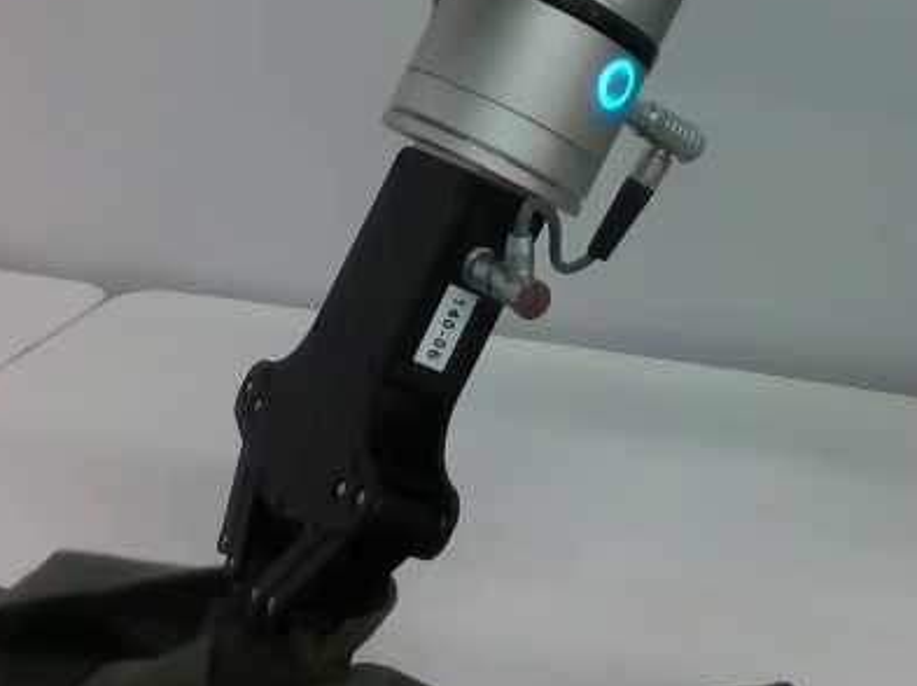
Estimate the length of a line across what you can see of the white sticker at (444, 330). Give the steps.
Physical size ≈ 2.3 cm
Opposite edges: (427, 368), (464, 290)
Size in pixels = √((464 - 427)² + (368 - 290)²) = 86 px
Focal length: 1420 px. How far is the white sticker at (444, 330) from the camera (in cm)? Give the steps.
Depth = focal length × physical size / size in pixels = 1420 × 2.3 / 86 = 38.0 cm
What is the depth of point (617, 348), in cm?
82.1
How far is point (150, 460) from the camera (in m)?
0.63
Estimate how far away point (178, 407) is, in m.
0.69
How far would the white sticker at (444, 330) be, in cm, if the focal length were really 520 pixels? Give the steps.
Depth = focal length × physical size / size in pixels = 520 × 2.3 / 86 = 13.9 cm
